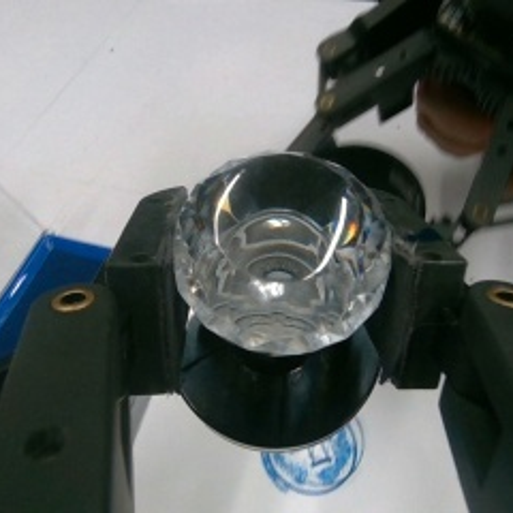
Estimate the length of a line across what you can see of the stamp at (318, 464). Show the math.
True size ≈ 4.1 cm
Edges: (273, 480), (362, 449)
Size in the image = √((362 − 273)² + (480 − 449)²) = 94 px
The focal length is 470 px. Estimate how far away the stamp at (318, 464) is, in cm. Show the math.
Distance from the camera = focal length × true size / size in the image = 470 × 4.1 / 94 = 20.5 cm
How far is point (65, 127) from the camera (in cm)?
34.4
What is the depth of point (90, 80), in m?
0.378
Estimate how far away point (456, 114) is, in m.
0.204
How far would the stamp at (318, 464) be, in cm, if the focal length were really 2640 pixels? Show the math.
Distance from the camera = focal length × true size / size in the image = 2640 × 4.1 / 94 = 115.1 cm
